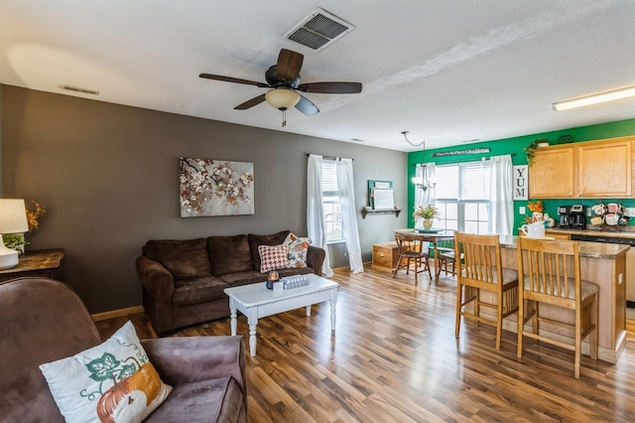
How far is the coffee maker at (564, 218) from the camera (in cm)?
496.9
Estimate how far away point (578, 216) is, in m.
4.79
